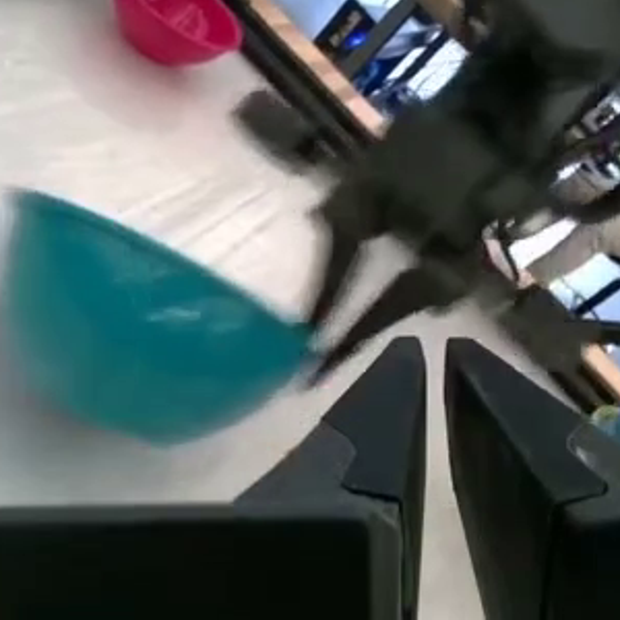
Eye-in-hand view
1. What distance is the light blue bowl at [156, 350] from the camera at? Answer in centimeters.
24.3 centimeters.
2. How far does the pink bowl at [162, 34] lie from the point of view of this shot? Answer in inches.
21.6 inches.
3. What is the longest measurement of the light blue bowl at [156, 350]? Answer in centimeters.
11.1 centimeters.
